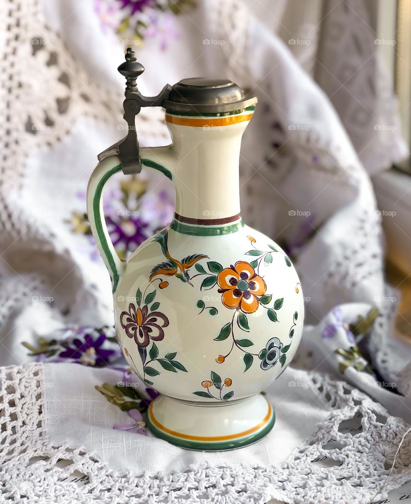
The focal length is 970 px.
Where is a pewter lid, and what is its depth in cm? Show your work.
Position in the image: (206, 96)
Endpoints: (163, 100), (256, 98)
Span in pixels = √((256 - 163)² + (100 - 98)²) = 93 px
True span ≈ 5.5 cm
Depth = focal length × true span / span in pixels = 970 × 5.5 / 93 = 57.4 cm
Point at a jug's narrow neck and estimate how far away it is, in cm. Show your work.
Position in the image: (207, 172)
Endpoints: (206, 235), (209, 116)
Span in pixels = √((209 - 206)² + (235 - 116)²) = 119 px
True span ≈ 7.3 cm
Depth = focal length × true span / span in pixels = 970 × 7.3 / 119 = 59.5 cm
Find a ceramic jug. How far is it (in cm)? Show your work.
Position in the image: (199, 275)
Endpoints: (129, 48), (223, 448)
Span in pixels = √((223 - 129)² + (448 - 48)²) = 411 px
True span ≈ 25.4 cm
Depth = focal length × true span / span in pixels = 970 × 25.4 / 411 = 59.9 cm
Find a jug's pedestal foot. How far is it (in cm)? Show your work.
Position in the image: (210, 422)
Endpoints: (147, 422), (274, 421)
Span in pixels = √((274 - 147)² + (422 - 421)²) = 127 px
True span ≈ 8.3 cm
Depth = focal length × true span / span in pixels = 970 × 8.3 / 127 = 63.4 cm
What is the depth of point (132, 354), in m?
0.614
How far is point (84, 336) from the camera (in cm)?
76.0
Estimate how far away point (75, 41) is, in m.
0.807
